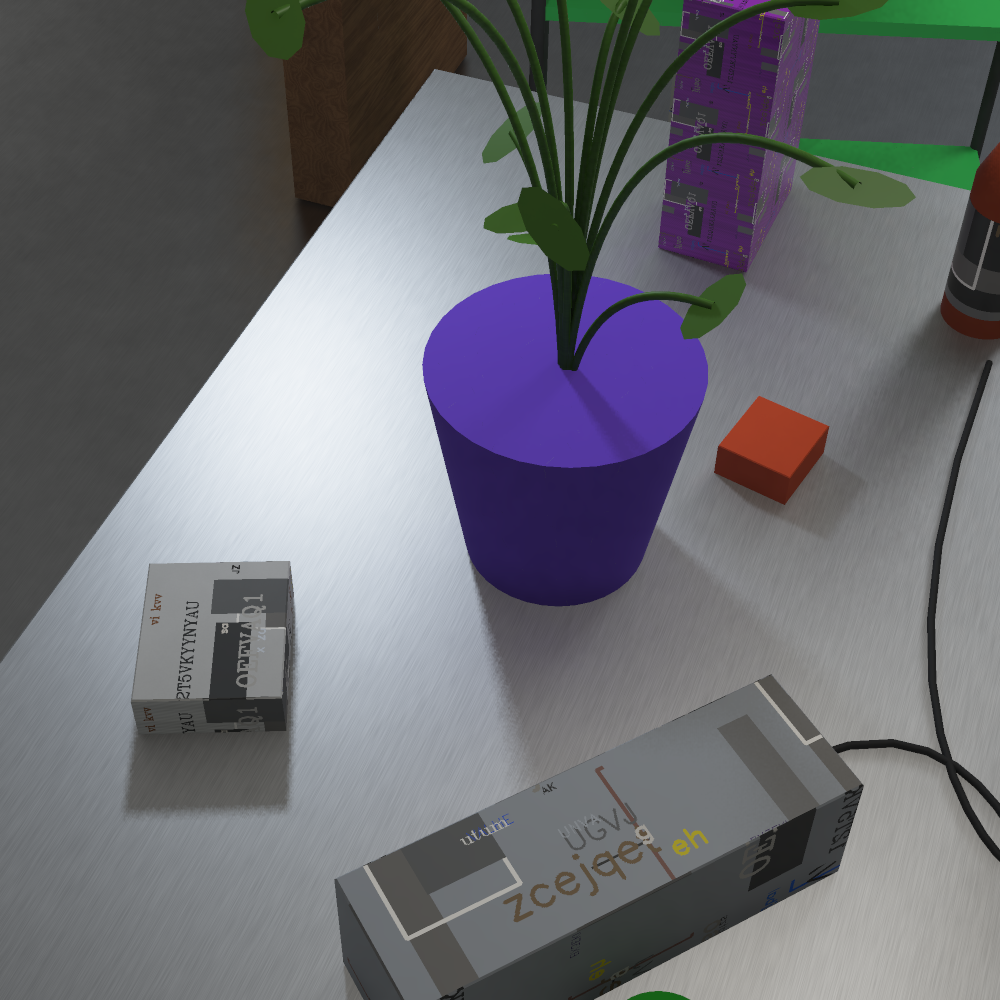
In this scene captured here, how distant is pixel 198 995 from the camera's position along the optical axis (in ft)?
2.43

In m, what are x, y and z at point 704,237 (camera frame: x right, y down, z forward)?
(0.129, -0.165, 1.075)

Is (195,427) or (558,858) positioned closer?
(558,858)

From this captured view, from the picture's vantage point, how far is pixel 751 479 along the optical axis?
0.94 meters

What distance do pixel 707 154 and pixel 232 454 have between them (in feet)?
1.11

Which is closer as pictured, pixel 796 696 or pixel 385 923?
pixel 385 923

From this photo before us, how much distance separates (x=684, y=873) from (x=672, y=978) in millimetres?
73

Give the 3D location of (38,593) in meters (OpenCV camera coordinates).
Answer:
(-0.479, 0.097, 1.772)

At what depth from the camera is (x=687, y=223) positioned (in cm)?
107.3

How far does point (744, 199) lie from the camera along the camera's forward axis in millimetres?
1042

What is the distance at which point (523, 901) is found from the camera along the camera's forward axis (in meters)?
0.69

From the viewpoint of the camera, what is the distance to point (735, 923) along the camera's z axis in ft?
2.51

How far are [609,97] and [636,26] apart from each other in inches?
1.23

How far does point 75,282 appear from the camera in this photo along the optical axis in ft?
6.93

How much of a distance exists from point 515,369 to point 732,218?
285 mm

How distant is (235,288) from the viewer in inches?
83.03
